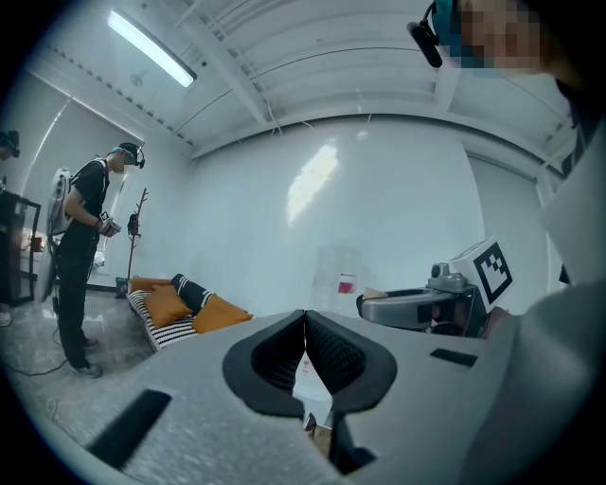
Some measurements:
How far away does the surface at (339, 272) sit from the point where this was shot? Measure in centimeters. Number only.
74.3

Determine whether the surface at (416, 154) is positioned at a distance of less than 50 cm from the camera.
No

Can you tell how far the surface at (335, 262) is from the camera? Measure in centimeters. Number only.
76.3

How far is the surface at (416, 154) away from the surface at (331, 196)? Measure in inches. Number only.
34.0

